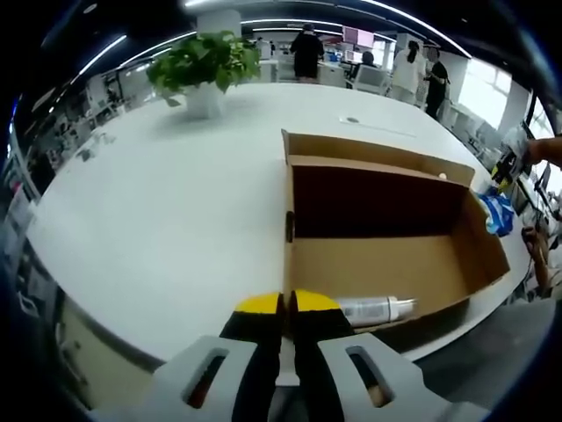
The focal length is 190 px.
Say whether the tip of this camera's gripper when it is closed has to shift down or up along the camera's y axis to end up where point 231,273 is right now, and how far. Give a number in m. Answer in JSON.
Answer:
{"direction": "down", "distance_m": 0.024}

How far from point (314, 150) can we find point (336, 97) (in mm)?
589

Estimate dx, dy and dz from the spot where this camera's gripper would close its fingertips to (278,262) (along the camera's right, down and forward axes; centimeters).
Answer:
(-0.8, 1.2, 8.8)

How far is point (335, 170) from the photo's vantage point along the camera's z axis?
0.18 meters

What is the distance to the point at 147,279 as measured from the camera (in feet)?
0.59

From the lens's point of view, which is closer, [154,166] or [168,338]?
[168,338]

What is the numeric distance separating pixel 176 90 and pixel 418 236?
0.72 m

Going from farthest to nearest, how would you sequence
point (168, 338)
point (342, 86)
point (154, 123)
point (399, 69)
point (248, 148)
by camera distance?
point (342, 86), point (399, 69), point (154, 123), point (248, 148), point (168, 338)

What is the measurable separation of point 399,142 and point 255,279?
0.52 m

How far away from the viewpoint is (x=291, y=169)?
0.596 ft

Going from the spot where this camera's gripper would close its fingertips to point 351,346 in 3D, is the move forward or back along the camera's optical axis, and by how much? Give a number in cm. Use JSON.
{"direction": "back", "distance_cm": 7.2}

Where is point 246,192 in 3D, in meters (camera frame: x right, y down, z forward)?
(-0.066, -0.026, 0.287)

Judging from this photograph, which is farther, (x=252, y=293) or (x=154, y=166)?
(x=154, y=166)

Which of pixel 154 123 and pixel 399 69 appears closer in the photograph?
pixel 154 123

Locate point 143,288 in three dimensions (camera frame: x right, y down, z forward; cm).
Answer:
(-18.9, 10.4, 17.1)

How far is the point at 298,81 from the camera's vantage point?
238.0 centimetres

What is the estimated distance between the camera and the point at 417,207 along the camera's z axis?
0.21m

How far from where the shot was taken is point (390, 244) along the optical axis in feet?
0.71

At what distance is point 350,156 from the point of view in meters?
0.33

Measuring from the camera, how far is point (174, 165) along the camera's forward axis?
0.34 m

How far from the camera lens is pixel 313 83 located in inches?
92.27

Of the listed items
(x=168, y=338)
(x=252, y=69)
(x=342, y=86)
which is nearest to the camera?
(x=168, y=338)

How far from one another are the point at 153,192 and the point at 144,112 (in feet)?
3.02

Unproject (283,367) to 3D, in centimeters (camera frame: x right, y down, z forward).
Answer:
(-0.5, 15.5, 13.3)

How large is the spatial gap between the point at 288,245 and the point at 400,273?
162mm

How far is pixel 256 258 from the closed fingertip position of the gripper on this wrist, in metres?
0.10

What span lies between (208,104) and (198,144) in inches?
7.79
